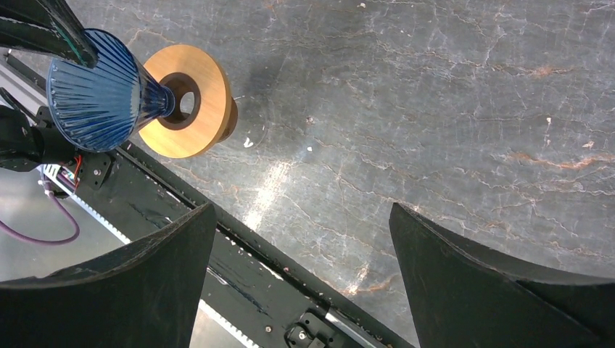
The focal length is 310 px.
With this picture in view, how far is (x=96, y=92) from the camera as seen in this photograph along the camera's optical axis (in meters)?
0.269

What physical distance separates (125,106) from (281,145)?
21.4cm

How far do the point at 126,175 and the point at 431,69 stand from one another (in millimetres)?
508

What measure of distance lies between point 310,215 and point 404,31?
27.5 centimetres

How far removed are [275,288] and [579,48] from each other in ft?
1.584

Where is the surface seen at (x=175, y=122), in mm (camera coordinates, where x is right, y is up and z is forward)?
(-141, 56, 335)

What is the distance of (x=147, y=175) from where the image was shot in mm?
527

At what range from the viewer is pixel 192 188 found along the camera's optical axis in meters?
0.506

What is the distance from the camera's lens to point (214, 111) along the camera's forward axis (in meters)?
0.319

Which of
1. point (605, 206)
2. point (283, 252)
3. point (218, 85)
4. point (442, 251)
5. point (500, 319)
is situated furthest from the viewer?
point (283, 252)

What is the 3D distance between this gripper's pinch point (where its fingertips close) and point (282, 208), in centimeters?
31.1

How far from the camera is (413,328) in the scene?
0.410m

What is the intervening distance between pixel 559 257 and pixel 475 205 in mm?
106

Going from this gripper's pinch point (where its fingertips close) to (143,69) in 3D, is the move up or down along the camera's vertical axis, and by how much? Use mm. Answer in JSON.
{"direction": "up", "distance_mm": 104}

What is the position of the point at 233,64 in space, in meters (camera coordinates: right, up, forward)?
(-0.111, 0.166, 0.472)

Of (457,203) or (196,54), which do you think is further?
(457,203)

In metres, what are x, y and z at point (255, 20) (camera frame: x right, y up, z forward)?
(-0.075, 0.227, 0.458)

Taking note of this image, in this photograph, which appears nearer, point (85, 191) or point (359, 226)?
point (359, 226)

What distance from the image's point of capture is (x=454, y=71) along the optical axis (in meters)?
0.384

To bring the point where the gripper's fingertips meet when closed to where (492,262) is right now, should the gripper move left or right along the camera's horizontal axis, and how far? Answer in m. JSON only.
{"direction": "right", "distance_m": 0.050}

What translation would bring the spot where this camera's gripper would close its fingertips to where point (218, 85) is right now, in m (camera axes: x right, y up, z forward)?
(-0.087, 0.108, 0.167)

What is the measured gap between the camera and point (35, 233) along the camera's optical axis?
60.5 cm

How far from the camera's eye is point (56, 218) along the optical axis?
587mm

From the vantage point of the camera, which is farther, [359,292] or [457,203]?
[359,292]

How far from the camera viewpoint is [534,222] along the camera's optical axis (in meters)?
0.365

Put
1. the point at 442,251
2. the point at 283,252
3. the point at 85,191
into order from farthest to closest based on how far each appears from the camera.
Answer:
the point at 85,191 → the point at 283,252 → the point at 442,251

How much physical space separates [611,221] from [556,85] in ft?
0.533
